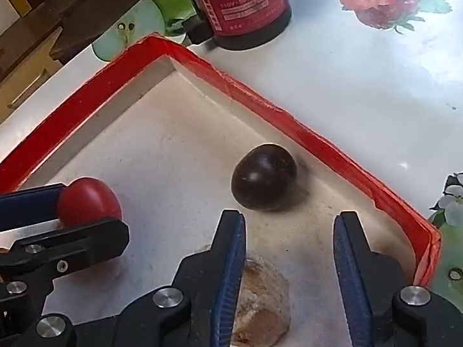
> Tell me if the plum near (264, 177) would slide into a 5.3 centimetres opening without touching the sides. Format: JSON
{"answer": true}
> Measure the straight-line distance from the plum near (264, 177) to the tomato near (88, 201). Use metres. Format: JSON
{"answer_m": 0.085}
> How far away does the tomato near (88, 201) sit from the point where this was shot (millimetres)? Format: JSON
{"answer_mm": 163}
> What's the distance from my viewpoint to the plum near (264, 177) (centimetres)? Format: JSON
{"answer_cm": 15.2}
